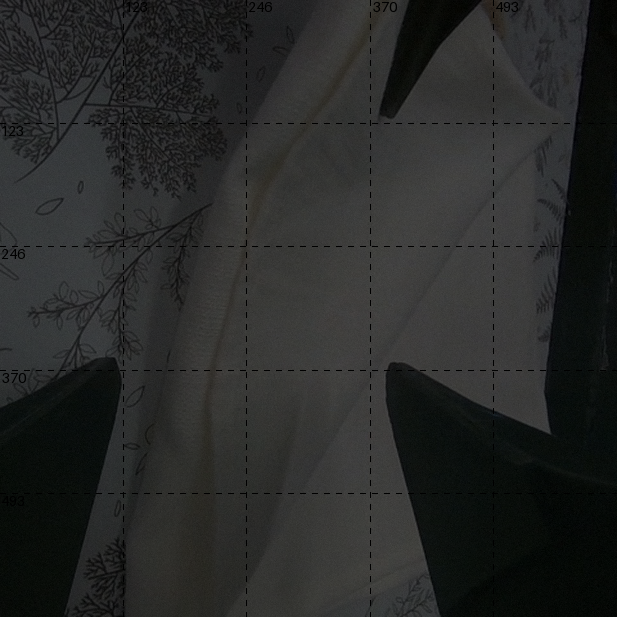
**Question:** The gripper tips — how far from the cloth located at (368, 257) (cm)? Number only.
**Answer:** 8.6

